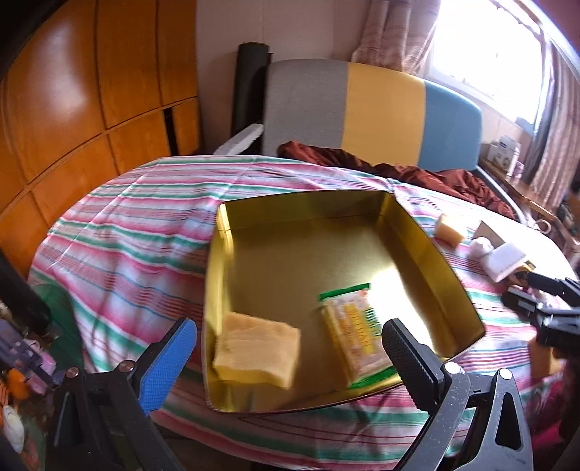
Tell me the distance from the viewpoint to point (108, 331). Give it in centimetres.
approximately 20.2 centimetres
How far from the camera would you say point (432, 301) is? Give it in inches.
approximately 9.7 inches
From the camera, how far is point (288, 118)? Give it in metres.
approximately 0.899 metres
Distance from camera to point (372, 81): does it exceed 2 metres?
no
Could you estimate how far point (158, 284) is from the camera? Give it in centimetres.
approximately 26.6 centimetres
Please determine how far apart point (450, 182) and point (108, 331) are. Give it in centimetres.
approximately 92.4 centimetres
